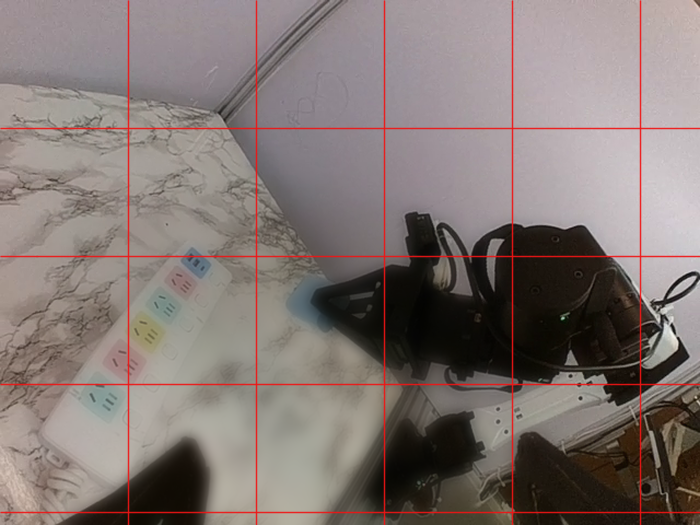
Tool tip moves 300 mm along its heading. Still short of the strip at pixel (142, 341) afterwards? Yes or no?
No
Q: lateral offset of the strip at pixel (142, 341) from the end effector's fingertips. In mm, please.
left by 204
